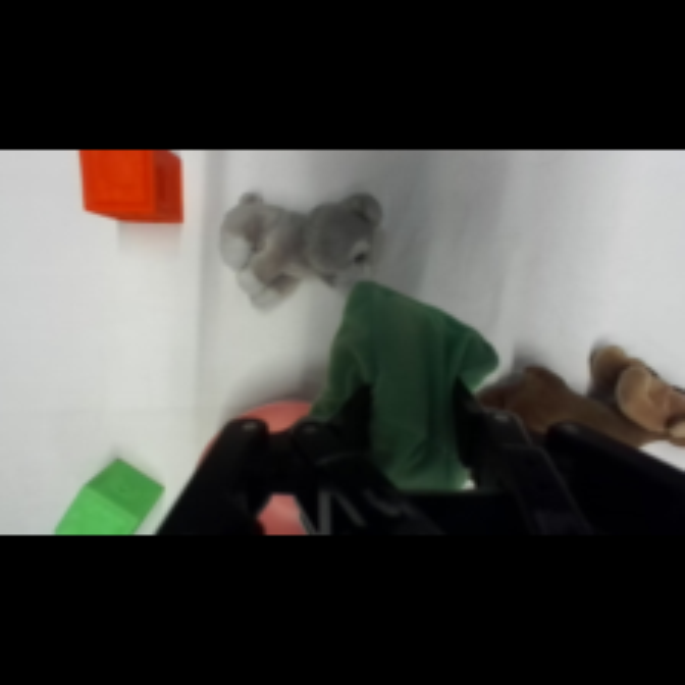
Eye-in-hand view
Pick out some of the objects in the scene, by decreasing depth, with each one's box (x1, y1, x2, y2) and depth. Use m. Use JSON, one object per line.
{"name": "green block", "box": [55, 459, 165, 535], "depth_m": 0.334}
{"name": "brown stuffed animal", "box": [477, 367, 664, 446], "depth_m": 0.304}
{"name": "brown stuffed animal", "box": [590, 346, 685, 440], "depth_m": 0.295}
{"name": "gray teddy bear", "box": [220, 193, 382, 309], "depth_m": 0.281}
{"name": "orange block", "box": [80, 150, 183, 223], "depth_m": 0.260}

